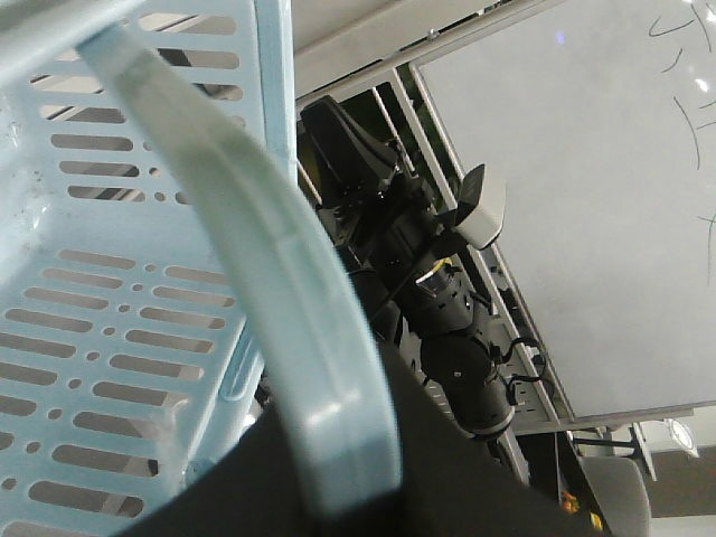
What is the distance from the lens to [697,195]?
112.0 cm

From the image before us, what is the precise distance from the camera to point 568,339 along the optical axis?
1385 millimetres

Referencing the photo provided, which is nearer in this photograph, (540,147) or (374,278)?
(374,278)

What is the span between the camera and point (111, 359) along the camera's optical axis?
11.20 inches

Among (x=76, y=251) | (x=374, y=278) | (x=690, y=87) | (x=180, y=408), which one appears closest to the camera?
(x=180, y=408)

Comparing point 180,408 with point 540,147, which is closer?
point 180,408

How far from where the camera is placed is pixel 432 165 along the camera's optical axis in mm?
1248

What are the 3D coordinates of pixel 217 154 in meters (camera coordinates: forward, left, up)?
(0.079, 0.018, 0.013)

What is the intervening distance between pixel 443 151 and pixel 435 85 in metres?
0.146

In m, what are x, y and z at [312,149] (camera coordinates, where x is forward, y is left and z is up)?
(0.378, 0.023, 0.064)

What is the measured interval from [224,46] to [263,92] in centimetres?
2.8

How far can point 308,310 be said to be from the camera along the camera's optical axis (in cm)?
7.0

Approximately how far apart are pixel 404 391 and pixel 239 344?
235mm

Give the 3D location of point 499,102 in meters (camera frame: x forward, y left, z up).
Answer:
(1.139, -0.313, 0.289)

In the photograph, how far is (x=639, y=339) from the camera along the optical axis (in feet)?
4.351

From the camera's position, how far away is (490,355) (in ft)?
1.470

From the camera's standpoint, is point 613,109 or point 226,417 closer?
point 226,417

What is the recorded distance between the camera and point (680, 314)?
126.2 centimetres

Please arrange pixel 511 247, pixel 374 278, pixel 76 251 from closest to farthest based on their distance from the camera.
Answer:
pixel 76 251 < pixel 374 278 < pixel 511 247

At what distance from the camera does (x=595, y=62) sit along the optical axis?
41.30 inches

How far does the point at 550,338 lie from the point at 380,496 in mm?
1438
